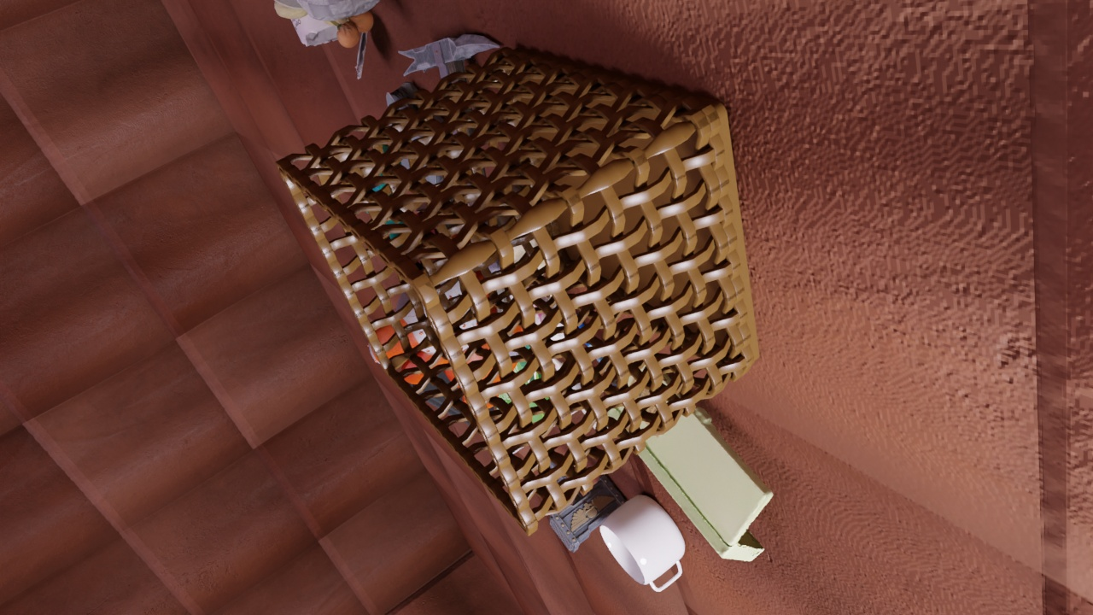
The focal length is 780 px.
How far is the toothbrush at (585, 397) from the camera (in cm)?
89.7
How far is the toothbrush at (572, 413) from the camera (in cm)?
75.5
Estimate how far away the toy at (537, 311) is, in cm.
87.2
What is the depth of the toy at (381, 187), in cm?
104.3
